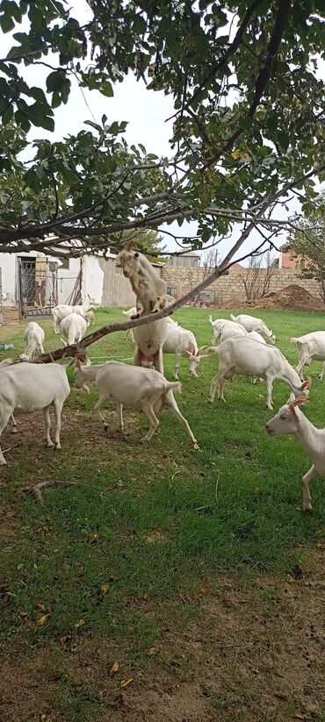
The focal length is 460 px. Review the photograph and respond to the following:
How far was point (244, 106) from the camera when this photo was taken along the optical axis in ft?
10.7

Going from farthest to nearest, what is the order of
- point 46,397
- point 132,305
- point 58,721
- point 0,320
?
point 132,305, point 0,320, point 46,397, point 58,721

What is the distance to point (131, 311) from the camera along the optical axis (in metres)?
14.7

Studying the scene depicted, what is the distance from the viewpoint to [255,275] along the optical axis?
32.3 metres

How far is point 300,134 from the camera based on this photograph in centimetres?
276

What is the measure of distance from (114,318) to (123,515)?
15846 millimetres

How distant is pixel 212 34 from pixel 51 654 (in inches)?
133

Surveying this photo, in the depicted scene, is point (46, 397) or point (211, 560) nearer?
point (211, 560)

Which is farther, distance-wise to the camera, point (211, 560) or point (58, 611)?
point (211, 560)

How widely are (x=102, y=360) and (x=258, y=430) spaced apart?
17.1 feet

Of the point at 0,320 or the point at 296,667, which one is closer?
the point at 296,667

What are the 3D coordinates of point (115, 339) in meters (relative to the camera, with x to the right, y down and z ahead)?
(-1.45, -0.65, 14.30)

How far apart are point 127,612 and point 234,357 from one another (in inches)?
207

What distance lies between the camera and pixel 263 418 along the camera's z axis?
7.09 m

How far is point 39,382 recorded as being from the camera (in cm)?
511

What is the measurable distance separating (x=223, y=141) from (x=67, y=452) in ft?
12.3

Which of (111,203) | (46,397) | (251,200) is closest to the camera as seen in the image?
(111,203)

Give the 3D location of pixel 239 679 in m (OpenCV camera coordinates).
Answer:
(0.42, 1.74, 2.53)

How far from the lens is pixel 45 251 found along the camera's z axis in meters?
3.92

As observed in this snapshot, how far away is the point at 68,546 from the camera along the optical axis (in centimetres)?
356

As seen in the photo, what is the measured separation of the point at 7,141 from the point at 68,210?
84 cm

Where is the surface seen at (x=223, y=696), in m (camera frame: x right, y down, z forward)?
(0.32, 1.75, 2.42)

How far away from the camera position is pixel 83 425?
645 cm
